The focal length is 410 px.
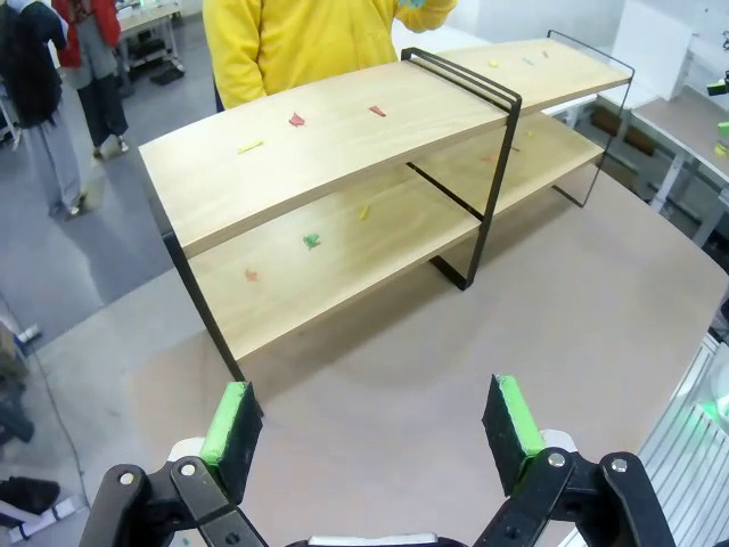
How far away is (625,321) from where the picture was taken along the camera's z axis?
66.4 centimetres

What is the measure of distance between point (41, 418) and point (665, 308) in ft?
7.00

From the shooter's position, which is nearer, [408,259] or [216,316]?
[216,316]

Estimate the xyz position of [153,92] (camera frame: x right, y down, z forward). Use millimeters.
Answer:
(-1915, -1692, 3145)

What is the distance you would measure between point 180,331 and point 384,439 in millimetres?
1282

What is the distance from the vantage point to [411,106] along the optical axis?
1.476 ft

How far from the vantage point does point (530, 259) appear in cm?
76.1

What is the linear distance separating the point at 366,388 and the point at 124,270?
169.6 cm

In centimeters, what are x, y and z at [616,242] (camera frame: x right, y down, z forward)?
(55.9, -8.3, 79.6)

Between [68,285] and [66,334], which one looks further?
[68,285]

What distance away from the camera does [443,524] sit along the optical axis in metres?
0.47

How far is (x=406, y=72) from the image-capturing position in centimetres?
51.6

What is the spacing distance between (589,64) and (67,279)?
2305 mm

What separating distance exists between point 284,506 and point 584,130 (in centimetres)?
277.4

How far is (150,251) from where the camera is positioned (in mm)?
1875

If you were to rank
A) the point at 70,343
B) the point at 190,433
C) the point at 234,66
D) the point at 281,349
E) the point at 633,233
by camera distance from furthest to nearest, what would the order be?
the point at 70,343 → the point at 633,233 → the point at 234,66 → the point at 281,349 → the point at 190,433

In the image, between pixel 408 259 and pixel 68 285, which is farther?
pixel 68 285

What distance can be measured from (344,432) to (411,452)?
0.10 metres

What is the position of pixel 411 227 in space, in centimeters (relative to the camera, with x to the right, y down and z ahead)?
(6.7, -7.4, 58.3)

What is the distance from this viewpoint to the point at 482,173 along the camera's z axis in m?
0.67

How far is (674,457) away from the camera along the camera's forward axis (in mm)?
616

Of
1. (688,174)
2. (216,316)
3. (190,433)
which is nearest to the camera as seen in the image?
(216,316)

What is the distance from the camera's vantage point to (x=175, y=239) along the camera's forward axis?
29.6 centimetres
